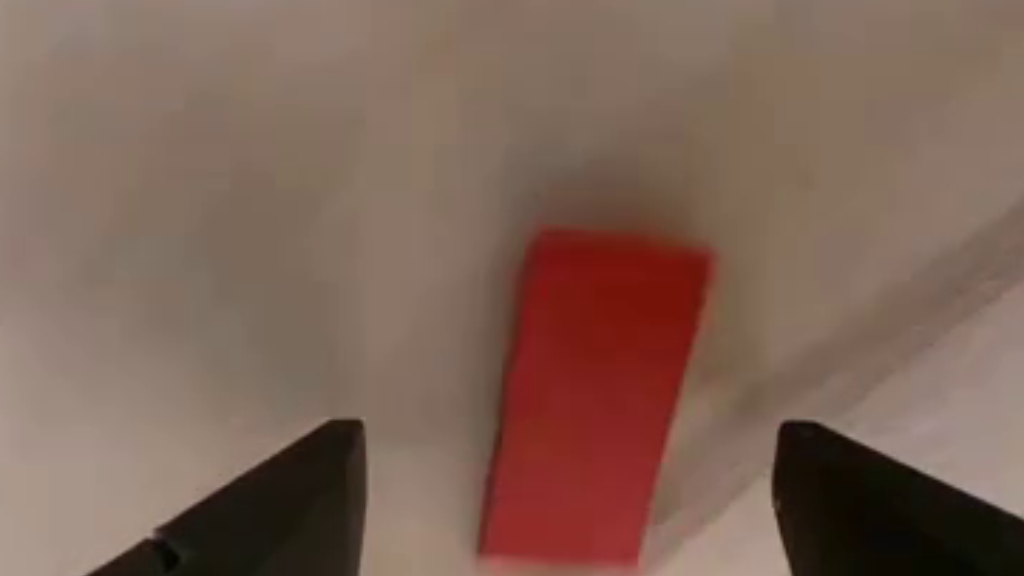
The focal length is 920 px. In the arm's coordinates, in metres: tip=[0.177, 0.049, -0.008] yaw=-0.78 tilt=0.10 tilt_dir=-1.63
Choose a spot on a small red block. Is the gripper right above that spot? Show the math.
Small red block: pixel (594, 395)
Going straight down, the gripper lands at: (575, 432)
Offset right in the image ≈ 0.001 m
Offset up in the image ≈ 0.006 m
Image right, in the arm's axes = (cos(yaw), sin(yaw)) = (cos(-0.78), sin(-0.78)) = (0.711, -0.703)
Image up, in the arm's axes = (-sin(yaw), cos(yaw)) = (0.703, 0.711)
Move = offset right * image right + offset up * image up = 0.001 * (0.711, -0.703) + 0.006 * (0.703, 0.711) = (0.005, 0.004) m
New position = tip + move = (0.177, 0.049) + (0.005, 0.004) = (0.182, 0.053) m
Length of the move = sqrt(0.005^2 + 0.004^2) = 0.006 m
Lined up (within 0.02 m)? 0.006 < 0.02, so yes
